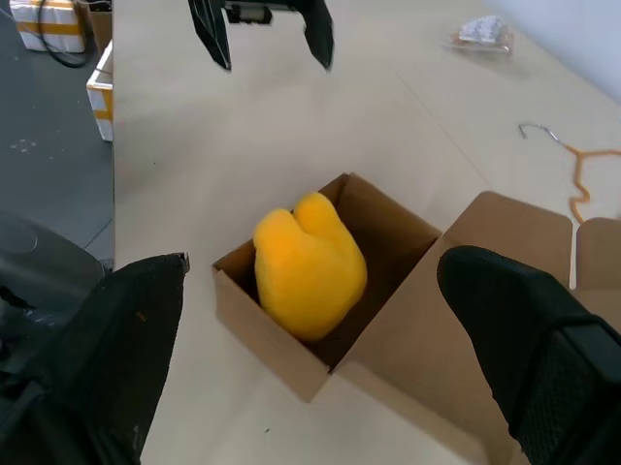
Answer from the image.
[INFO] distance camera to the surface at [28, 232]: 38.8 centimeters
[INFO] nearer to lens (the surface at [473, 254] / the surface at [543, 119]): the surface at [473, 254]
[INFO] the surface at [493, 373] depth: 8.0 centimeters
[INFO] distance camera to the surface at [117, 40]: 54.0 centimeters
